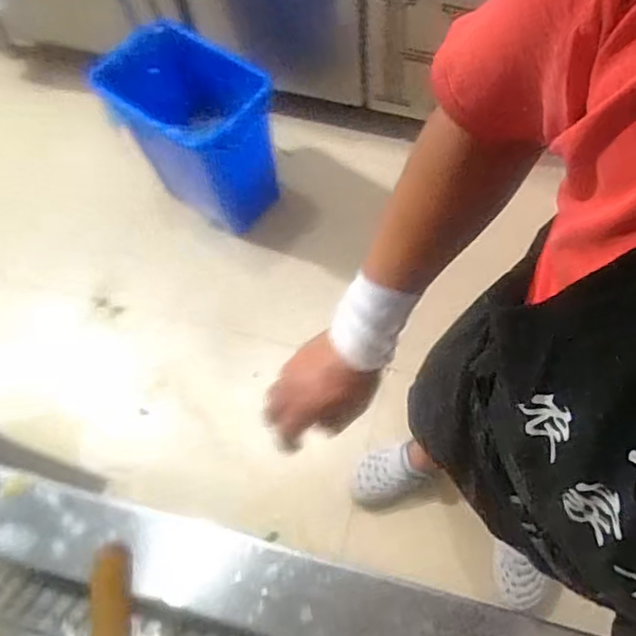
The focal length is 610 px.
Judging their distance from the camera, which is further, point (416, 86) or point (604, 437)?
point (416, 86)

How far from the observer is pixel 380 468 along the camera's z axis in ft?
4.407

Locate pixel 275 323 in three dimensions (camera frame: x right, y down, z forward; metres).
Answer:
(-0.100, 0.008, 1.581)

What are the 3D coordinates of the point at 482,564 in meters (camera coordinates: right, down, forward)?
(0.365, 0.534, 1.346)

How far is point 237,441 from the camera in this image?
149.2 cm

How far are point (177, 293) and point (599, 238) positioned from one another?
4.668 ft

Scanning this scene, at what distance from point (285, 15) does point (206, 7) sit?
0.631ft

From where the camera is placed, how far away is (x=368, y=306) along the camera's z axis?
1.748 ft

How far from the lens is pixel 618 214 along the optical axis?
23.7 cm

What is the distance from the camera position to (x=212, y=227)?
1.661 m

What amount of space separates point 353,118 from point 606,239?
158.5 centimetres

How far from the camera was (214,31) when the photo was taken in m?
1.572

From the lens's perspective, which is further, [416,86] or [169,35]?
[416,86]

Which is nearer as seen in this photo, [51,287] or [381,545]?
[381,545]

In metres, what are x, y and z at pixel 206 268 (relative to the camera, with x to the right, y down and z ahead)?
(-0.276, -0.131, 1.603)

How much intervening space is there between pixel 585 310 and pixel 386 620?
46.1 centimetres

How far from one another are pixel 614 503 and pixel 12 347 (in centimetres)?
172.2

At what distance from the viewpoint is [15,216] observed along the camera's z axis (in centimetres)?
185.3

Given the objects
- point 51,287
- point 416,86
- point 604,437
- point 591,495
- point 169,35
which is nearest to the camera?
point 604,437

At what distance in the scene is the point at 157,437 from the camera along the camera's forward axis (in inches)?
59.52

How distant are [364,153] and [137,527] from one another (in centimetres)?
136.0

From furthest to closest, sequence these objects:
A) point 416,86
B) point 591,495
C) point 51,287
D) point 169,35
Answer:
point 51,287 → point 416,86 → point 169,35 → point 591,495

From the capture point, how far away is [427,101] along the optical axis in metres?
1.540
